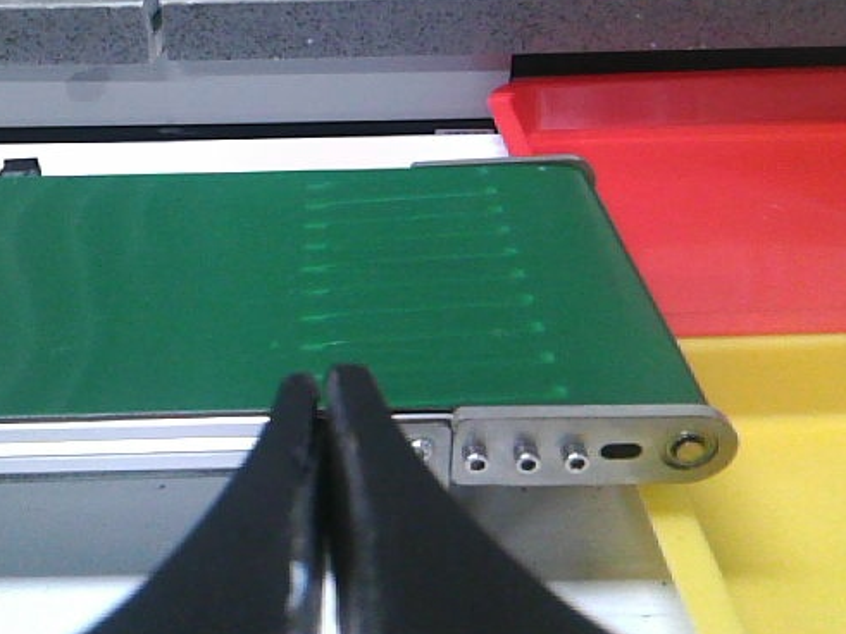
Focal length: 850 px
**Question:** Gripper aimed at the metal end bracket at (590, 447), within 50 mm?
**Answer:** no

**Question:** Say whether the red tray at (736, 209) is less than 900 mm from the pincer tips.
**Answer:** yes

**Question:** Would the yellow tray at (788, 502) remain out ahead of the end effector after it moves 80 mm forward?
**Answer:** yes

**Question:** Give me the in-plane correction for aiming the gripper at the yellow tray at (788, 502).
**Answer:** 161 mm right / 131 mm down

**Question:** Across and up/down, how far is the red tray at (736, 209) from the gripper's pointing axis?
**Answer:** 223 mm right / 94 mm down

